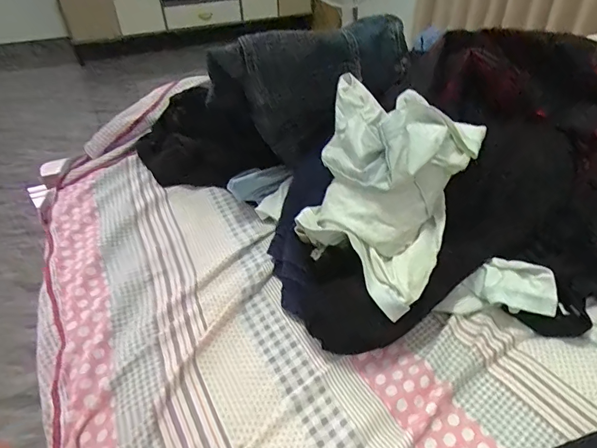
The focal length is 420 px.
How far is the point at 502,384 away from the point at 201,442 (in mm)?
276

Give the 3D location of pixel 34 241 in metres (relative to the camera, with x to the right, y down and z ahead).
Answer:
(-0.830, 0.054, 1.415)

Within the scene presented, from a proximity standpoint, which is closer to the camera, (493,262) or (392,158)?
(392,158)

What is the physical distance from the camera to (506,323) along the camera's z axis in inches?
16.96

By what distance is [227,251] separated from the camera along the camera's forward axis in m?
0.55

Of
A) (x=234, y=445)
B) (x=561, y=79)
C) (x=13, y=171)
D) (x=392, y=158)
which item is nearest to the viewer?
(x=234, y=445)

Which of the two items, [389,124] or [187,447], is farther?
[389,124]

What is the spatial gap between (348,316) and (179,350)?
16.9 centimetres

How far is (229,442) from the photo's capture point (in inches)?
14.22

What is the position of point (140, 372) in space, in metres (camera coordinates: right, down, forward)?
(-0.147, 0.140, 0.412)

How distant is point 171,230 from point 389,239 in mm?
309

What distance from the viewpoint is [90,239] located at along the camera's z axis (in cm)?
57.9

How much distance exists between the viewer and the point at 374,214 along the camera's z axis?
41.0 cm

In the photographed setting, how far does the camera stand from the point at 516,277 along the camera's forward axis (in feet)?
1.42

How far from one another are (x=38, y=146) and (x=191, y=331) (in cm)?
185.0

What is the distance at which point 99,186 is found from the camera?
2.170 feet

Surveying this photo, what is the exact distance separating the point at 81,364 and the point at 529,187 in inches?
21.64

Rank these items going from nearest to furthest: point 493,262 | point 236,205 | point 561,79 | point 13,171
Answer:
1. point 493,262
2. point 561,79
3. point 236,205
4. point 13,171

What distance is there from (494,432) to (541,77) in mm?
432

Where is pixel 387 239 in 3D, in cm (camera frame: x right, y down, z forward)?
(9.0, 1.5, 41.9)

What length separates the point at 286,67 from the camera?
1.723 feet

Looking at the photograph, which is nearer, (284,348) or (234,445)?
(234,445)

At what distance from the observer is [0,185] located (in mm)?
1745
